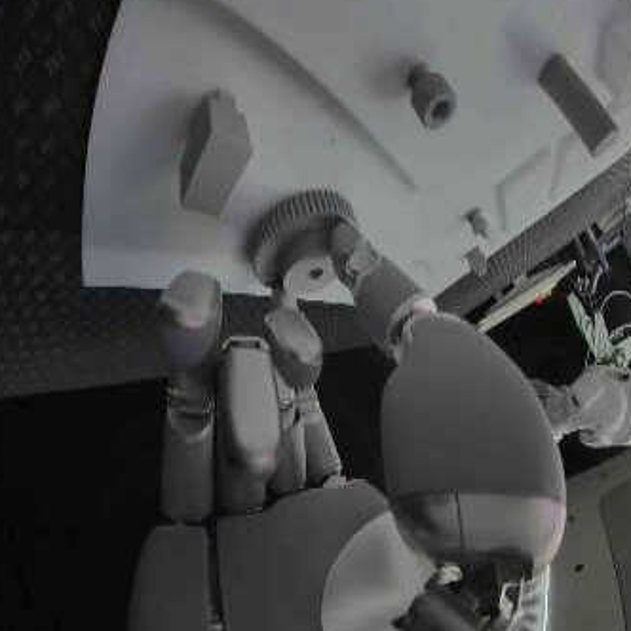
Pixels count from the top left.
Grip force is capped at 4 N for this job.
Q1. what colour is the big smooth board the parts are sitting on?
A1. It's a pale grey-white.

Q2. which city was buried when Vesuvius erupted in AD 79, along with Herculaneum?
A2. Pompeii was buried in that eruption.

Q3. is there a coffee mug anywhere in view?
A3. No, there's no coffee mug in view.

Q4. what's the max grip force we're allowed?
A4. The grip force limit is 4 N.

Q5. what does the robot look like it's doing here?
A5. Grasping or placing a toothed wheel

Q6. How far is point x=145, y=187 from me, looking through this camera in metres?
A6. It's roughly 0.080 metres from the lens.

